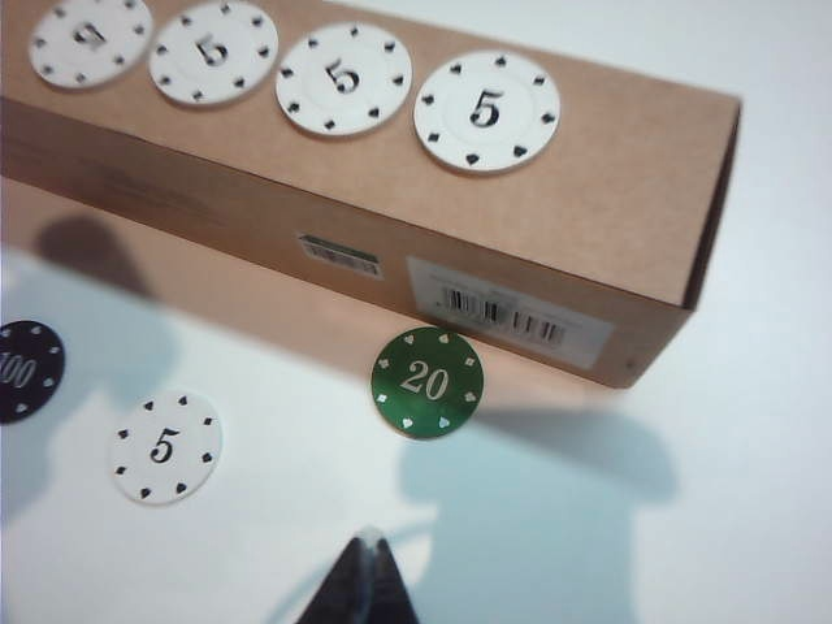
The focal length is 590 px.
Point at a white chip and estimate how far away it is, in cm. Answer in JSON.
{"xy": [486, 113], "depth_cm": 15.6}
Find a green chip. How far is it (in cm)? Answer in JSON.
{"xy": [425, 384], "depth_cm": 20.2}
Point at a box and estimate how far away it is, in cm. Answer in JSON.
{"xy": [567, 260], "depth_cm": 14.2}
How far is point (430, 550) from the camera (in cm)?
18.5
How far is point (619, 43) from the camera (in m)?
0.25
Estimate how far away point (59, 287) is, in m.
0.23
